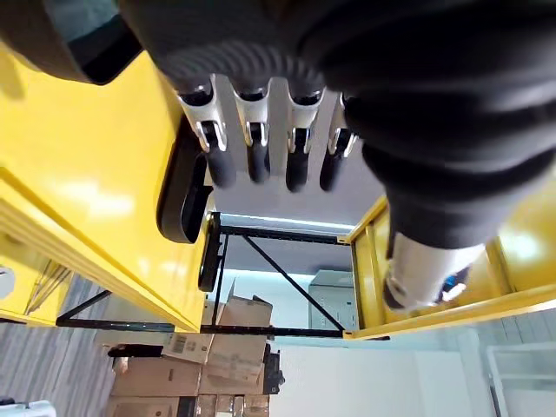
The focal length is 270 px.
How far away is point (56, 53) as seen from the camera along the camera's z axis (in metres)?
0.15

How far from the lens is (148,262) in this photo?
1.423 ft

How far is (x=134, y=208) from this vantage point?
35.4 centimetres

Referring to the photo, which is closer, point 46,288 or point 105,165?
point 105,165

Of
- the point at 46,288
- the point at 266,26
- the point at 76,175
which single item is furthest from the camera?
the point at 46,288

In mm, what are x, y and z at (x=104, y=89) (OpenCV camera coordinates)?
(-161, -121, 245)

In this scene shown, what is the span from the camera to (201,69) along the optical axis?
0.08m

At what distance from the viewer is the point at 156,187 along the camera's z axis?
42.5cm

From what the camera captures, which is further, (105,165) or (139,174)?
(139,174)

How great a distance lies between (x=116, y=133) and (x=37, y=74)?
0.11m

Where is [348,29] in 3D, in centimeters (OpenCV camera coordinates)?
(1.1, -3.4, 4.8)

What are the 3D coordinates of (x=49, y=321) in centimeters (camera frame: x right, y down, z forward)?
(-77.7, 32.1, 90.2)

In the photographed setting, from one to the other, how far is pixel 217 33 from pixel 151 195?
0.39 metres

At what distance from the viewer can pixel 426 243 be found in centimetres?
6.9

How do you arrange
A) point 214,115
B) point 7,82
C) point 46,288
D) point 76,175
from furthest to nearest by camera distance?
point 46,288 → point 76,175 → point 7,82 → point 214,115

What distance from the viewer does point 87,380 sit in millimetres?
1461

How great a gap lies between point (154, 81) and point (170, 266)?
34.5cm

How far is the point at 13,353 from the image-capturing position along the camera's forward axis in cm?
98.4

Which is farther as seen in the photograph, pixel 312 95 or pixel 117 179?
pixel 117 179

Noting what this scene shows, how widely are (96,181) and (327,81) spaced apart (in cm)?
26.7

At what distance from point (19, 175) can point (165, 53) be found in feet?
0.54

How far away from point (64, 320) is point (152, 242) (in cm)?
80.0

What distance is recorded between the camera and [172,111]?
1.464 ft
